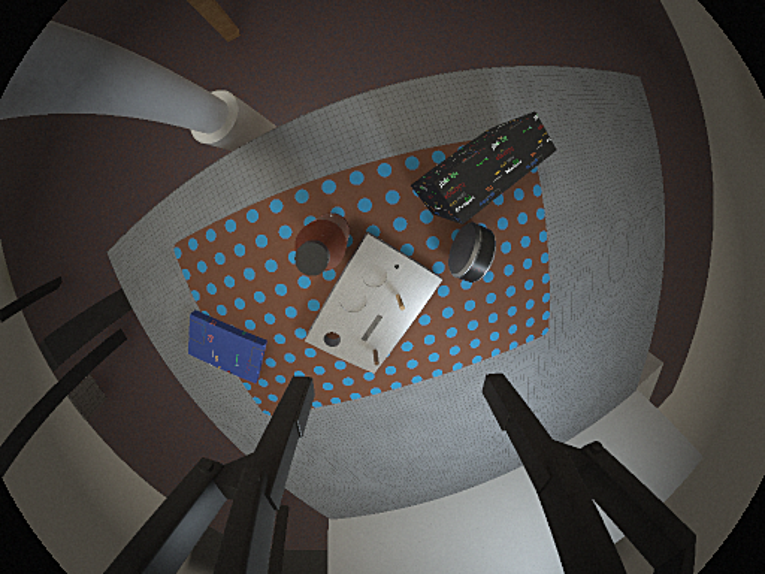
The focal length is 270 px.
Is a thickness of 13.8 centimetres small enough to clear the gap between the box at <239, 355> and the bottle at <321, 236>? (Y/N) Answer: Y
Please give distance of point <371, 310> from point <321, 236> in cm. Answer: 19.1 centimetres
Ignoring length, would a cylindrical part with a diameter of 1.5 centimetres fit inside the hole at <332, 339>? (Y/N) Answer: Y
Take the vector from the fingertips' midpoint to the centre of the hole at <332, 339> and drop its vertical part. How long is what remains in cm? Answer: 16.5 centimetres
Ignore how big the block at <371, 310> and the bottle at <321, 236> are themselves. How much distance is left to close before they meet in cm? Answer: 1.9 centimetres
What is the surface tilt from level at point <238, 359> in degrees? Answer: 0°
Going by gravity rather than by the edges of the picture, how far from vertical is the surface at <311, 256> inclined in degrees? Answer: 90°
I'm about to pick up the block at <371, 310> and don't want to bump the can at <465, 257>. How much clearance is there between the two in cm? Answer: 1.7 centimetres
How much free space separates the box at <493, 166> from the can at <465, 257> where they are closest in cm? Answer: 3.6 centimetres
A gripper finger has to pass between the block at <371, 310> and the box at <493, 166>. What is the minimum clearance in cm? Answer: 7.5 centimetres
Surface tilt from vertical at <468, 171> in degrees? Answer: 89°
